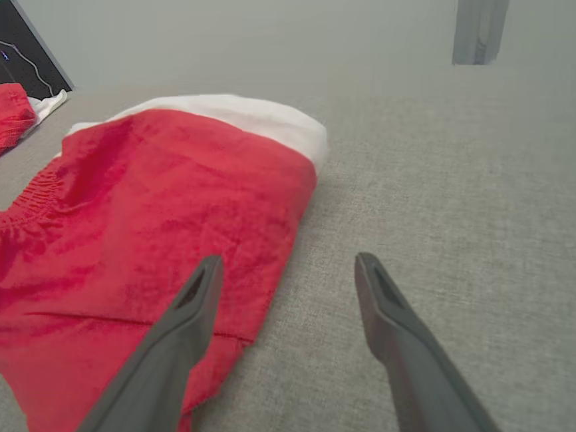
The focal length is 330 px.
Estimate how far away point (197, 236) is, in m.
0.126
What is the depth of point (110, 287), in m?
0.118
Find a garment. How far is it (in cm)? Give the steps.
Pixel: (167, 188)
Edge pixels: (8, 382), (325, 132)
Size in pixels = √((325 − 8)² + (382 − 132)²) = 404 px
True size ≈ 16.1 cm
Depth = focal length × true size / size in pixels = 330 × 16.1 / 404 = 13.2 cm
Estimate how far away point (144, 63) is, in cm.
77.5
